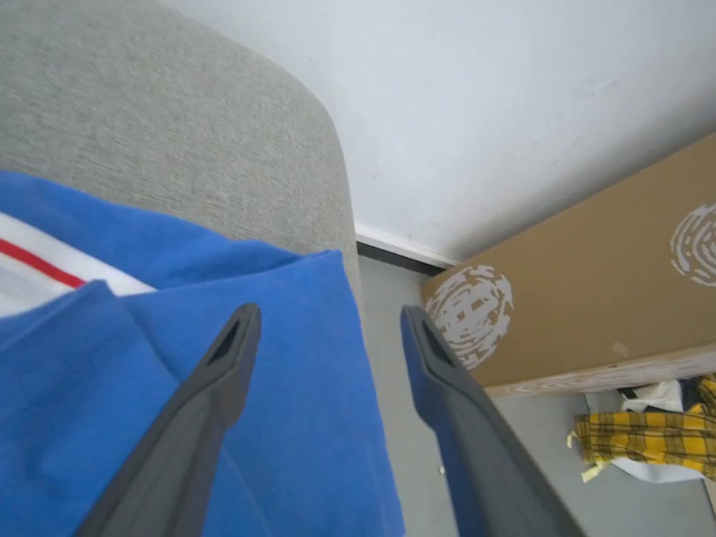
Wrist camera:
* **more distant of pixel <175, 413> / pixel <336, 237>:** Pixel <336, 237>
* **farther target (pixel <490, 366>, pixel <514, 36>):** Pixel <490, 366>
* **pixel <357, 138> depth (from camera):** 20 inches
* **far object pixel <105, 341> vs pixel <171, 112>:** Pixel <171, 112>
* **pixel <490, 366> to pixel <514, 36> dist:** 19 inches
